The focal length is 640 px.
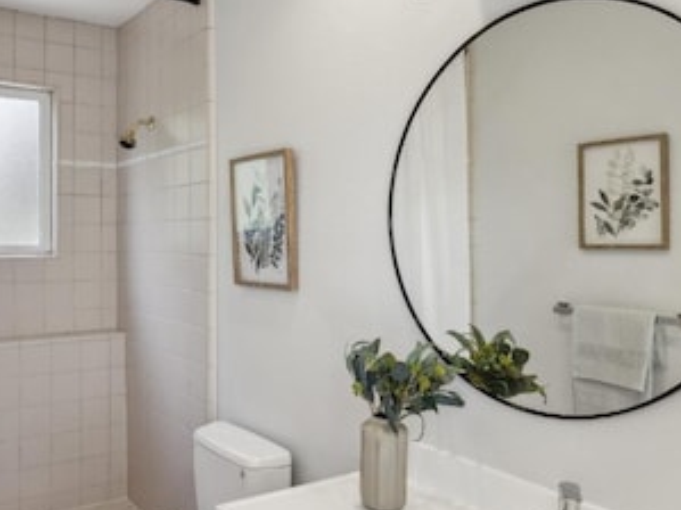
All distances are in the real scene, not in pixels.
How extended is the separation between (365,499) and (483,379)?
15.5 inches

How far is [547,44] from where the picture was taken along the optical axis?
4.54 ft

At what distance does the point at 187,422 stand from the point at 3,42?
2.01 metres

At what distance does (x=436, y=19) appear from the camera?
63.3 inches

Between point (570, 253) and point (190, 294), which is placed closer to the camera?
point (570, 253)

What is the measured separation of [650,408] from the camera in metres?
1.26

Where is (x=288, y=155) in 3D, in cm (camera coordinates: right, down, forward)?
(-18, -32, 204)

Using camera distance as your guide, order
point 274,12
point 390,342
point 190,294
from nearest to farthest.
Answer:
point 390,342
point 274,12
point 190,294

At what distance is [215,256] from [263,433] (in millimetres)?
709

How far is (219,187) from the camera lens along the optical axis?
245 centimetres

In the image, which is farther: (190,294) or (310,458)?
(190,294)

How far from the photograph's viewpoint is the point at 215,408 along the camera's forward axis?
2.47 m

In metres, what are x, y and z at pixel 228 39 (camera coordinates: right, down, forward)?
(-0.43, -0.82, 2.36)

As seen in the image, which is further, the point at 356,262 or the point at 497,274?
the point at 356,262

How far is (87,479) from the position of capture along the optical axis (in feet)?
10.1

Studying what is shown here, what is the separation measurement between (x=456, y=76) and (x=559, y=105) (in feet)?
0.91

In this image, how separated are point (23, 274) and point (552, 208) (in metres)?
2.58

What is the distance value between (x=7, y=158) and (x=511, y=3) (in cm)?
253

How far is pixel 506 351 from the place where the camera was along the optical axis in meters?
1.48

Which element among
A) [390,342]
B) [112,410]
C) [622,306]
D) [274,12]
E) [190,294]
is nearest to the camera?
[622,306]

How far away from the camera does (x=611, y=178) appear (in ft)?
4.26

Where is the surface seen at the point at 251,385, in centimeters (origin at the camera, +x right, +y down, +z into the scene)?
(-33, 47, 228)

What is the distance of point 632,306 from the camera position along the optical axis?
50.5 inches
